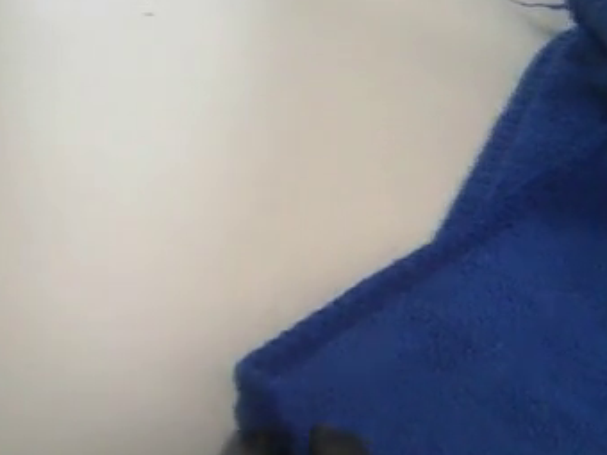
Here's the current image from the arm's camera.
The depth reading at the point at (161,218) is 18.3 centimetres.
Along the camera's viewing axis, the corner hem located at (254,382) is 15.4 centimetres out.
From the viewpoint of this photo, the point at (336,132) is 21.6 centimetres away.
